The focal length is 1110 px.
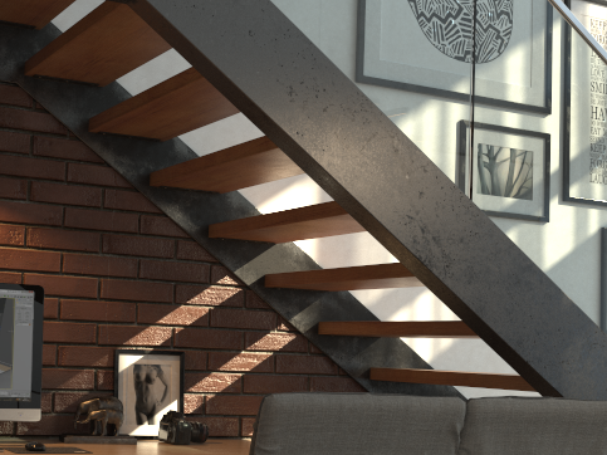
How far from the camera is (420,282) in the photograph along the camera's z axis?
12.3 feet

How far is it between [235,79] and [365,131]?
43cm

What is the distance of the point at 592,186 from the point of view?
3709 mm

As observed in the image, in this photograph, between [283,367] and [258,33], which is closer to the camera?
[258,33]

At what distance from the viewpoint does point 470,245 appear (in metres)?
3.38

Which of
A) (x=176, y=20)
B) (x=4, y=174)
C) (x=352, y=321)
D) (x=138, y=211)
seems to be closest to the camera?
(x=176, y=20)

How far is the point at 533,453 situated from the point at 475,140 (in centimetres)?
96

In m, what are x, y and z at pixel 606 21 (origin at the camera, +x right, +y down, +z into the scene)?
(1.44, -0.98, 5.39)

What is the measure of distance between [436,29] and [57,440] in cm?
190

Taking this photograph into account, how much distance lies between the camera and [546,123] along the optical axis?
11.9 feet

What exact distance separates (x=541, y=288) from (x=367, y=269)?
575 millimetres

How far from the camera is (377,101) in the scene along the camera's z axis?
3.31 m

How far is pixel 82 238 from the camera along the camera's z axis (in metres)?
4.02

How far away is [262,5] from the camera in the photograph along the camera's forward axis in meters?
3.09

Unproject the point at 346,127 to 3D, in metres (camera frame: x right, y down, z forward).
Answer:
(0.12, -0.28, 3.19)

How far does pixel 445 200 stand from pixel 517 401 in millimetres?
622

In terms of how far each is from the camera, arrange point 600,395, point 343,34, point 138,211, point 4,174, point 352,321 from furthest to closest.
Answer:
point 352,321
point 138,211
point 4,174
point 600,395
point 343,34

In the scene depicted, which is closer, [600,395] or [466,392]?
[600,395]

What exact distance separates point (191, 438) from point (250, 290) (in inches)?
26.1

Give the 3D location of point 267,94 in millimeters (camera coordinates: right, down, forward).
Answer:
(-101, -365, 3075)

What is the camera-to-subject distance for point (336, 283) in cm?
398

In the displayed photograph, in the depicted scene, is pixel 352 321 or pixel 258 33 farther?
pixel 352 321

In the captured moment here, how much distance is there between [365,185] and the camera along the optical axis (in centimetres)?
321
